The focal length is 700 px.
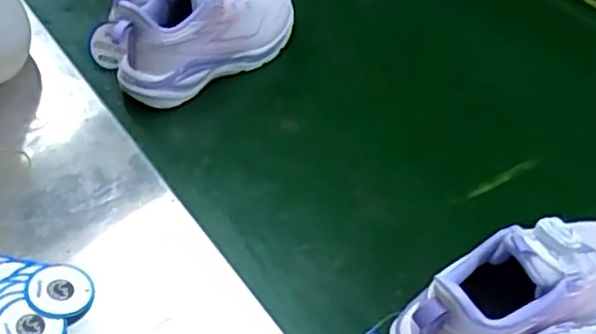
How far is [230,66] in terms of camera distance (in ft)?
2.351

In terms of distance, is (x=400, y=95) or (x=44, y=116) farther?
(x=400, y=95)

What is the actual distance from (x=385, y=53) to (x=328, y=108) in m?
0.119

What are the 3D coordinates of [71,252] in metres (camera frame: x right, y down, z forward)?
(-0.173, 0.065, 0.512)

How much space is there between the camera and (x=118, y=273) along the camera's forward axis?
0.508 m

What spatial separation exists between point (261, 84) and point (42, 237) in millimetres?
301

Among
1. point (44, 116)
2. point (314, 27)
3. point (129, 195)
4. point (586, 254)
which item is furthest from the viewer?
point (314, 27)

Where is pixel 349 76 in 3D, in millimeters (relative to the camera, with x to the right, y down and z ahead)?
(51, -94, 753)

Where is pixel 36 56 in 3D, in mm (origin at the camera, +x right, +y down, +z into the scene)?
(-264, -112, 685)

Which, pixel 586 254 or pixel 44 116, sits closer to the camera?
pixel 586 254

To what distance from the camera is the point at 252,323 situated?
0.504 metres

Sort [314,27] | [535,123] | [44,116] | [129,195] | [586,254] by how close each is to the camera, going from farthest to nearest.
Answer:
[314,27], [535,123], [44,116], [129,195], [586,254]

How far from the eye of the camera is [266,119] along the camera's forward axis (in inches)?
27.06

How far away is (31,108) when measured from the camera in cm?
63.0

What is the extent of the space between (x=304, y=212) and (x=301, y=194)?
2.1 cm

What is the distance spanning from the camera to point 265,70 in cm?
74.8

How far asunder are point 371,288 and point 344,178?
0.391 ft

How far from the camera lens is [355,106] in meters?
0.711

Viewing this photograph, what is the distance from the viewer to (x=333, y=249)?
580mm

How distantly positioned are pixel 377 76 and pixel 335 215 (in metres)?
0.205

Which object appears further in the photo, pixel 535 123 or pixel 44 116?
pixel 535 123

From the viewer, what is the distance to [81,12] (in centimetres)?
77.3

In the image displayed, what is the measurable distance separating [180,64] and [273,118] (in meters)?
0.104
